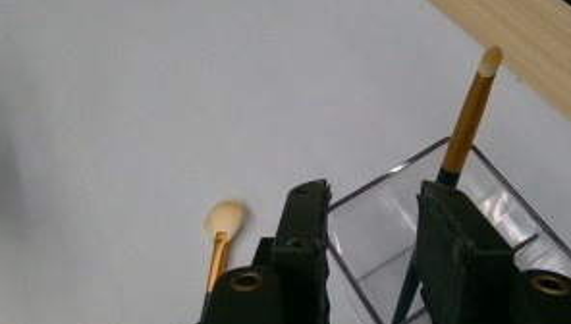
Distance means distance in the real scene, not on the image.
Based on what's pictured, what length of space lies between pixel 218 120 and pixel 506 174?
18.9 centimetres

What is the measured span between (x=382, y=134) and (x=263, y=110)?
0.084 metres

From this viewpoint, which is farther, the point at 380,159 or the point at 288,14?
the point at 288,14

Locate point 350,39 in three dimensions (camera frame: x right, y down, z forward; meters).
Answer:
(0.048, -0.089, 0.307)

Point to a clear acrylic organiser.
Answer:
(510, 205)

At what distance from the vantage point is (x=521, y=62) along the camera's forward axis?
0.304 meters

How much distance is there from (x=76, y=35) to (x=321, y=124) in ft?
0.762

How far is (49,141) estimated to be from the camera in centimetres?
32.0

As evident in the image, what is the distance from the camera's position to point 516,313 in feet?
0.211

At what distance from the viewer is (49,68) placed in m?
0.358

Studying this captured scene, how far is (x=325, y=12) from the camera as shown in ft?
1.066

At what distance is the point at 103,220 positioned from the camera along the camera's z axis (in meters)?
0.277

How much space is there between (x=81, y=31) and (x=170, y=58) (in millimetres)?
94

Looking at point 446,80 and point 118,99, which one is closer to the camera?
point 446,80

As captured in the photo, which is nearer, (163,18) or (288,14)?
(288,14)

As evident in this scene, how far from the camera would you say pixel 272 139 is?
0.911 feet

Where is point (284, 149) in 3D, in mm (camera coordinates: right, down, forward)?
(0, -8, 272)

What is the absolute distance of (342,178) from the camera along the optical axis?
0.252 meters
